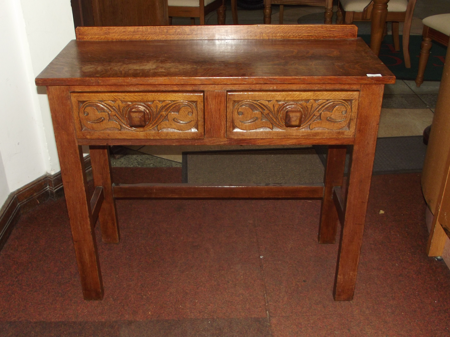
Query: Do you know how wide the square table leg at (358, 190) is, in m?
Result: Close to 0.057 m.
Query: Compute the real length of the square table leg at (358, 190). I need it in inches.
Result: 26.5 in, roughly.
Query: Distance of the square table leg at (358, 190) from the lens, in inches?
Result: 86.3 in or so.
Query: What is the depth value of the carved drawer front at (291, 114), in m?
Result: I'd estimate 2.047 m.
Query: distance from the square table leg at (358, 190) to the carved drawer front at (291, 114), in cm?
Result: They're about 34.4 cm apart.
